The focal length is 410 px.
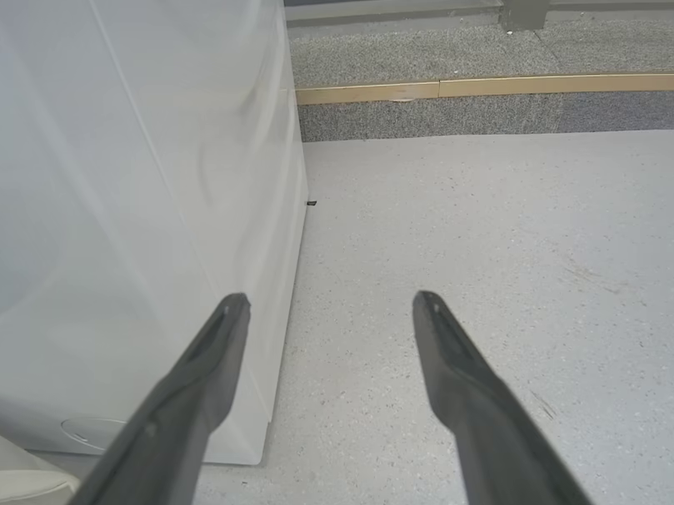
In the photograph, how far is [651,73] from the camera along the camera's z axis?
0.723m

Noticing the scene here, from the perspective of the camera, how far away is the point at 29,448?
376mm

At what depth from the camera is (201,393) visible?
76mm

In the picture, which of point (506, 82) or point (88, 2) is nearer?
point (88, 2)

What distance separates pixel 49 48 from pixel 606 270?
2.124 ft

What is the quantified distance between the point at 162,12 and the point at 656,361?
1.918 feet

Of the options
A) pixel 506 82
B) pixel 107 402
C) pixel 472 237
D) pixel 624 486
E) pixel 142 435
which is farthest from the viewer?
pixel 506 82

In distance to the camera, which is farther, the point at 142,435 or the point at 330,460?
the point at 330,460

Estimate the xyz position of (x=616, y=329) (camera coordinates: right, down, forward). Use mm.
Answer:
(341, 94, 505)

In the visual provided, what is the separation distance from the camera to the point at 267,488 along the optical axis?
1.318 ft

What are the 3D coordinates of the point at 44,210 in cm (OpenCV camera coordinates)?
(-11.1, -1.6, 15.2)

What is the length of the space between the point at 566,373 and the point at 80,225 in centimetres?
49.9

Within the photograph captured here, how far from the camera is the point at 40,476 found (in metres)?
0.270

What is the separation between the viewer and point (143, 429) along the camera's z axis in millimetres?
67

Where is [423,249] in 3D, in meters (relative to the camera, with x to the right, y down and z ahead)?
(0.129, -0.005, 0.621)

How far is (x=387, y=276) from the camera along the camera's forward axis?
0.589 metres

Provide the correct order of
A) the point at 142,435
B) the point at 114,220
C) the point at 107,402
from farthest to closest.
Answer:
the point at 107,402 → the point at 114,220 → the point at 142,435

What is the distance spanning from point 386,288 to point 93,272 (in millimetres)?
433

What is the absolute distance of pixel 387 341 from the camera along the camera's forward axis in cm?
51.4

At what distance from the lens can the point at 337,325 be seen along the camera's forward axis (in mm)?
532

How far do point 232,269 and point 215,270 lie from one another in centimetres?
3.7

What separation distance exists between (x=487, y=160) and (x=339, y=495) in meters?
0.614

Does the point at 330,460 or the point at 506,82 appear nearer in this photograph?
the point at 330,460
